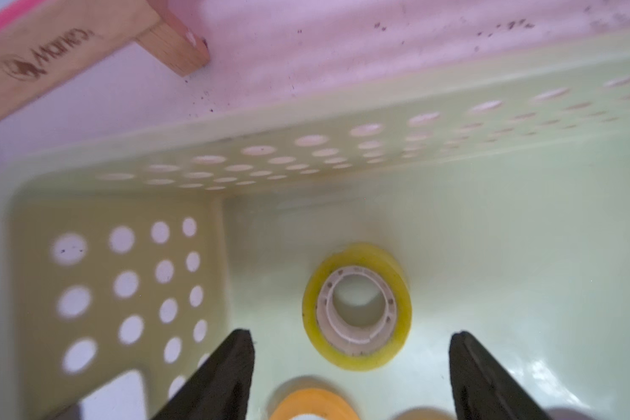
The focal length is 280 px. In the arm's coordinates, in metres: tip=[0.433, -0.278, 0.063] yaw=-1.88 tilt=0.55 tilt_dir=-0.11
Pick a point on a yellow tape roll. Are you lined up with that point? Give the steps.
Yellow tape roll: at (359, 349)
Going straight down, the gripper lands at: (364, 302)
Offset right in the picture ≈ -0.001 m
Offset up in the picture ≈ -0.014 m
Picture right, in the arm's axes = (cos(yaw), sin(yaw)) = (cos(-1.88), sin(-1.88)) = (-0.304, -0.953)
Picture up, in the arm's axes = (-sin(yaw), cos(yaw)) = (0.953, -0.304)
Move = offset right * picture right + offset up * picture up = -0.001 * (-0.304, -0.953) + (-0.014) * (0.953, -0.304) = (-0.013, 0.005) m
New position = tip + move = (0.433, -0.278) + (-0.013, 0.005) = (0.420, -0.273) m
Distance to move = sqrt((-0.013)^2 + 0.005^2) = 0.014 m
Lined up (within 0.02 m)? 0.014 < 0.02, so yes
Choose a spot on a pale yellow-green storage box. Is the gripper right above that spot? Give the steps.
Pale yellow-green storage box: at (551, 178)
Going straight down, the gripper lands at: (364, 302)
Offset right in the picture ≈ 0.087 m
Offset up in the picture ≈ 0.056 m
Picture right, in the arm's axes = (cos(yaw), sin(yaw)) = (cos(-1.88), sin(-1.88)) = (-0.304, -0.953)
Picture up, in the arm's axes = (-sin(yaw), cos(yaw)) = (0.953, -0.304)
Move = offset right * picture right + offset up * picture up = 0.087 * (-0.304, -0.953) + 0.056 * (0.953, -0.304) = (0.027, -0.100) m
New position = tip + move = (0.433, -0.278) + (0.027, -0.100) = (0.460, -0.378) m
Distance to move = sqrt(0.027^2 + (-0.100)^2) = 0.104 m
Lined up (within 0.02 m)? 0.104 >= 0.02, so no
